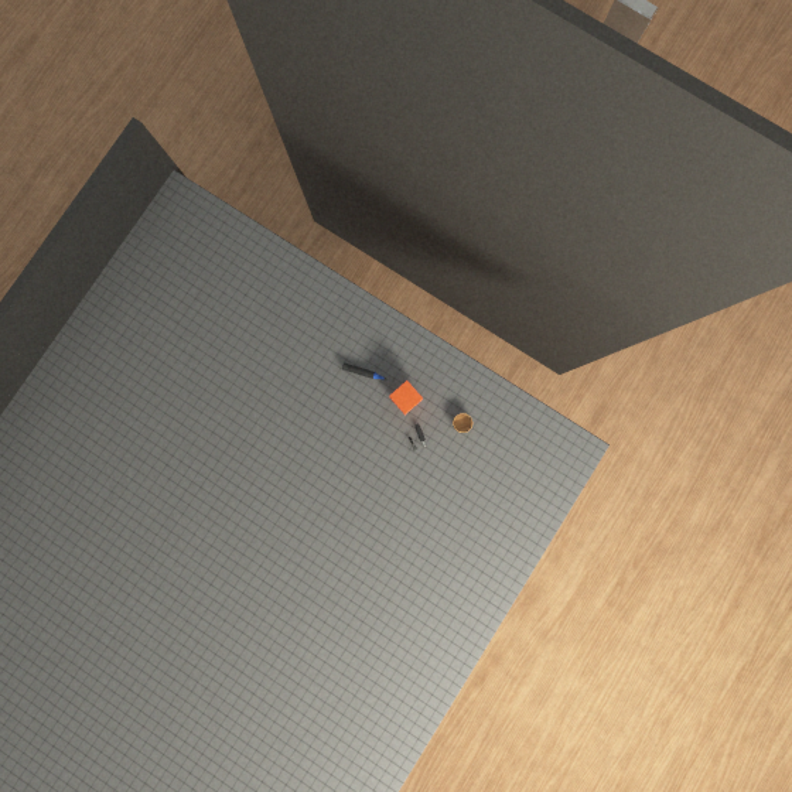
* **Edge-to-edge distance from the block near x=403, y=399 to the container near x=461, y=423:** 73 millimetres
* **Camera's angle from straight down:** 5 degrees
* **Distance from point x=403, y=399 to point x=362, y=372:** 103 millimetres
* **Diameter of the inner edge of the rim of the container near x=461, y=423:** 36 millimetres
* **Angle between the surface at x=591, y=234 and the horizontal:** 90 degrees
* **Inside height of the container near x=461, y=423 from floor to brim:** 14 millimetres
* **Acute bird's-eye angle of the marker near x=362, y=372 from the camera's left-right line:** 17 degrees
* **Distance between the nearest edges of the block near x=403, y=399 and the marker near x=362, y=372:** 30 millimetres
